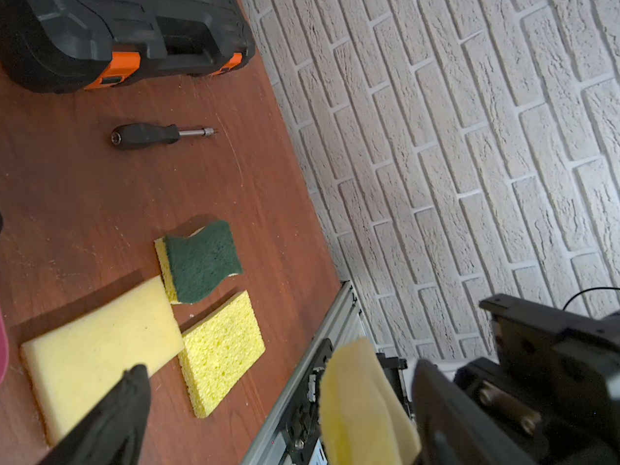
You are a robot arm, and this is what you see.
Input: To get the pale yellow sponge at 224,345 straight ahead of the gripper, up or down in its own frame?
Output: It's down in the gripper's frame.
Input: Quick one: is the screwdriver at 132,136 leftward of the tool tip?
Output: Yes.
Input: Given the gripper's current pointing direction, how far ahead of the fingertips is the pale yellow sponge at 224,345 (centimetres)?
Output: 19.1 cm along the approach axis.
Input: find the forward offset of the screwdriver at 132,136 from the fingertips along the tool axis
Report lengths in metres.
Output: 0.263 m along the approach axis.
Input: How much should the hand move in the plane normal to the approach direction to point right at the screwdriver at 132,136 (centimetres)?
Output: The gripper should go 15.6 cm left and 2.5 cm down.
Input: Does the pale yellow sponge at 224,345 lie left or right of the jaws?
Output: Left, that's it.
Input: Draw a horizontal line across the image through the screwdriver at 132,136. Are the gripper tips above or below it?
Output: In the image, the gripper tips are below the screwdriver at 132,136.
